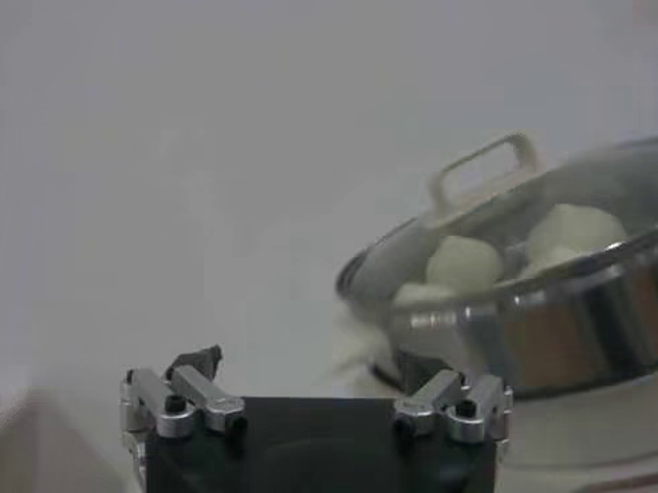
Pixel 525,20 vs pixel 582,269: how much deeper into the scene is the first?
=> Around 43.5 centimetres
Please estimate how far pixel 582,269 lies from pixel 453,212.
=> Around 24.3 centimetres
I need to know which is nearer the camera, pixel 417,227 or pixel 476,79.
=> Pixel 417,227
